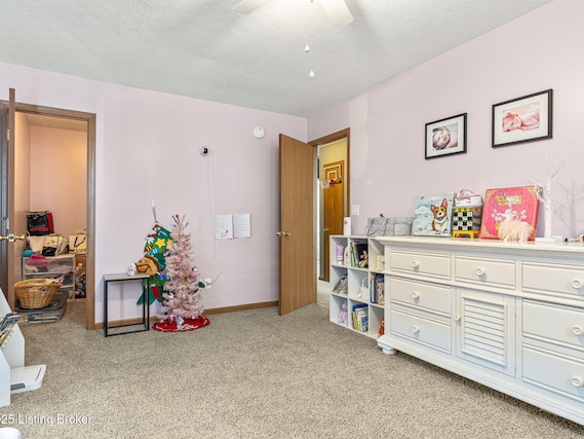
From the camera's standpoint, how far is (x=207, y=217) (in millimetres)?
4204

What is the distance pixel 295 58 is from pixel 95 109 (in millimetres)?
2128

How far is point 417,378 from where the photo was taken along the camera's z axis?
235cm

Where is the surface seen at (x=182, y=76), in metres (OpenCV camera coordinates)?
(-1.06, -1.39, 3.49)

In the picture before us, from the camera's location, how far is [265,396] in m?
2.15

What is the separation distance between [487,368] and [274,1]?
8.55ft

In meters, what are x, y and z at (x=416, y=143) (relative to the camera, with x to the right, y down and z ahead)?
(1.13, -0.69, 3.17)

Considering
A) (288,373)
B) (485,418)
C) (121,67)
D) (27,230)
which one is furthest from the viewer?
(27,230)

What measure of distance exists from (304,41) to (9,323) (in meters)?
2.82

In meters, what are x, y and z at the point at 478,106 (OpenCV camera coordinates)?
(1.43, -0.86, 2.65)

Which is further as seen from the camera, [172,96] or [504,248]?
[172,96]

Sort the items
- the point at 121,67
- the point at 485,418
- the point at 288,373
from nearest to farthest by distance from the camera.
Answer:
the point at 485,418, the point at 288,373, the point at 121,67

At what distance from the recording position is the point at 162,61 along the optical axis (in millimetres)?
3152

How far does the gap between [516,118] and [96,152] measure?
375 cm

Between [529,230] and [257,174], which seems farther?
[257,174]

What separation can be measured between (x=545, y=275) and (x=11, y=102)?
3.78m

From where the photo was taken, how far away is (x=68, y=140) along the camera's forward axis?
5.99 meters

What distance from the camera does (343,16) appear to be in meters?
2.05

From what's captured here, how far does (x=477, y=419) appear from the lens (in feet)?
6.06

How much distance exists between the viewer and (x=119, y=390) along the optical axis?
2291 millimetres

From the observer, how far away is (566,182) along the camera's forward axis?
2135 millimetres

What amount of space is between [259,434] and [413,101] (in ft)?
9.44

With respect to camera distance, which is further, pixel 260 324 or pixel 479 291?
pixel 260 324
